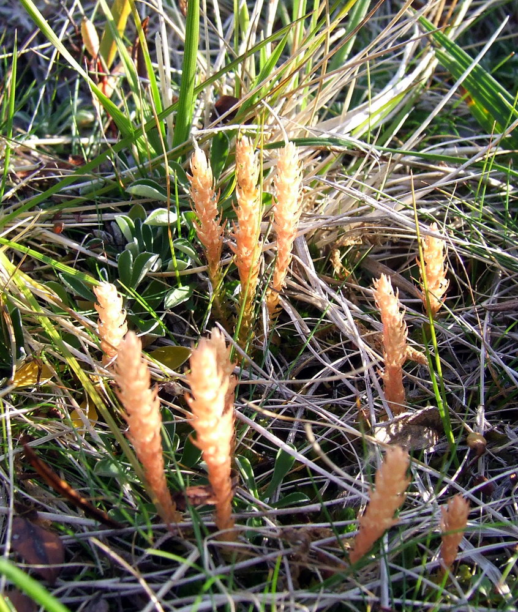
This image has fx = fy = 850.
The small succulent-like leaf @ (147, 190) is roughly 0.5 cm across.
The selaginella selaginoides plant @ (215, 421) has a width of 0.8 cm.
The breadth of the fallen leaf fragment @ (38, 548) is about 0.9 cm.
